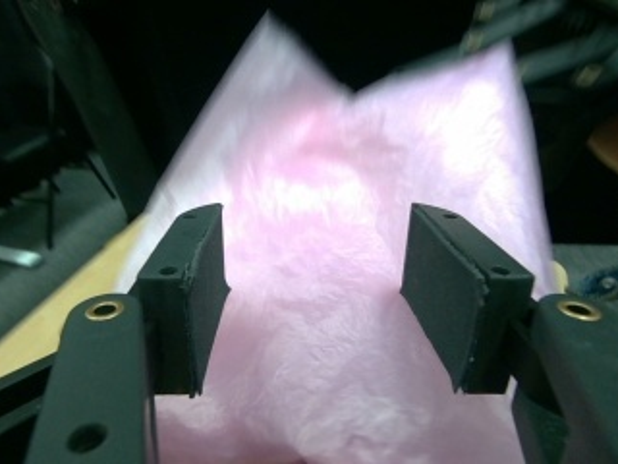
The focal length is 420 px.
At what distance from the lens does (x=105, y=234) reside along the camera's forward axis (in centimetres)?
184.6

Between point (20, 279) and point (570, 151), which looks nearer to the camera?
point (570, 151)

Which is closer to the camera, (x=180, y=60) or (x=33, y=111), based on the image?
(x=180, y=60)

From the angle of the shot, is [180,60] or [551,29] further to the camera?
[180,60]

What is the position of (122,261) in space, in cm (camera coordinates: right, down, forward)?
(-26.6, 4.3, 58.3)

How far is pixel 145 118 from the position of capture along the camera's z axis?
1.50 m

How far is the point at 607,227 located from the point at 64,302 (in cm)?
127.2

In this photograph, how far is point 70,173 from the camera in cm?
239.9

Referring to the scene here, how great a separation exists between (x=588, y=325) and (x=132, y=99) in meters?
1.61

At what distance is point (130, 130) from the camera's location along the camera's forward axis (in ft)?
4.82

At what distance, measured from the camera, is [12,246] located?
1.84 metres

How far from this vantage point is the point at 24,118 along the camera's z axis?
2.08 m

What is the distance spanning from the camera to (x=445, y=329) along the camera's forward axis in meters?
0.09

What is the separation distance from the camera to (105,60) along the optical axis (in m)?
1.33

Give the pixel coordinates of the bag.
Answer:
(319, 211)

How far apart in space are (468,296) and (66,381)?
0.229ft

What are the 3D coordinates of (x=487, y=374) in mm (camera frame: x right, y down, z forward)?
(34, 28, 83)

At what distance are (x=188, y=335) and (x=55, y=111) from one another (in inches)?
82.13
